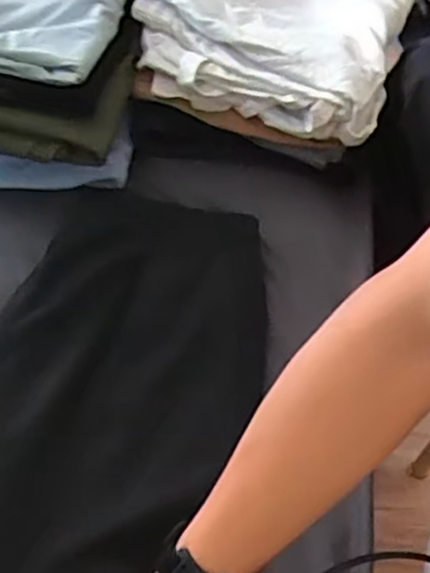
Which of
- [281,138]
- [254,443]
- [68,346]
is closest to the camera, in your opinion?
[254,443]

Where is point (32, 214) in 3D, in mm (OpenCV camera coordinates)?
(-192, -72, 731)

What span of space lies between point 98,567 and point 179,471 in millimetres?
105

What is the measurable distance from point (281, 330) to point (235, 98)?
0.793ft

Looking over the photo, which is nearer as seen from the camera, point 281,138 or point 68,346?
point 68,346

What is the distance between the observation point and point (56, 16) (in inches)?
27.95

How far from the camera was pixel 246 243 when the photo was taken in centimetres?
66.8

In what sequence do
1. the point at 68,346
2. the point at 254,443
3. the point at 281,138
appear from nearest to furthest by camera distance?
the point at 254,443 → the point at 68,346 → the point at 281,138

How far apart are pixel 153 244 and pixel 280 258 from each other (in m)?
0.128

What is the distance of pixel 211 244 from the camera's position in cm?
66.7

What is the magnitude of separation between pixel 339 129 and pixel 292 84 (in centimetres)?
6.3

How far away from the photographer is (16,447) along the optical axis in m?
0.584

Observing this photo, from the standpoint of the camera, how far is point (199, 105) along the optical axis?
734 mm

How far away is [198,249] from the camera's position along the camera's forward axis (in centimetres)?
66.7

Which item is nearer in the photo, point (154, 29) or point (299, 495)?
point (299, 495)

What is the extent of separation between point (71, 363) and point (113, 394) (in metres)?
0.051

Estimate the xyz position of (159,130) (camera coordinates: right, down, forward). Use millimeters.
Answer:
(-60, -169, 779)

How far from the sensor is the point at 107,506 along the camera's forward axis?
0.557 meters

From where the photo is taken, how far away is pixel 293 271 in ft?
2.250

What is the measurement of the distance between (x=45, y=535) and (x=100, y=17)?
0.501 metres

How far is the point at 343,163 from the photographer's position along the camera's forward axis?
0.734 m

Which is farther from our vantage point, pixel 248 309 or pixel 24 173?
pixel 24 173

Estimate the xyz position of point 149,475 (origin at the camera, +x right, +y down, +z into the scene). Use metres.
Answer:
(-0.058, 0.167, 0.569)
